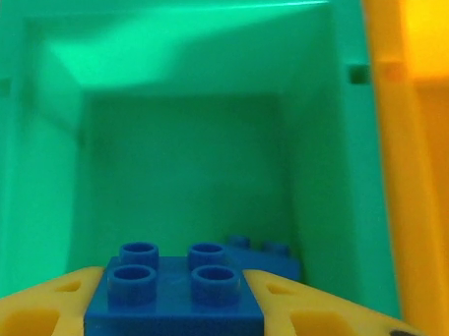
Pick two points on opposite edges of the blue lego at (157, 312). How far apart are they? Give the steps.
Actual span ~ 3.0 cm
Endpoints: (86, 312), (261, 312)
Apparent span = 261 - 86 = 175 px
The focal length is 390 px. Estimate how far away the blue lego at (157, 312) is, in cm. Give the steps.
Distance from the camera = focal length * actual span / apparent span = 390 * 3.0 / 175 = 6.7 cm
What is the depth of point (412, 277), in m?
0.102
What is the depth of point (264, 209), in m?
0.183
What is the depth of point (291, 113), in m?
0.181
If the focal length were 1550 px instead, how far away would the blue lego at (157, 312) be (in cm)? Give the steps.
Distance from the camera = focal length * actual span / apparent span = 1550 * 3.0 / 175 = 26.6 cm
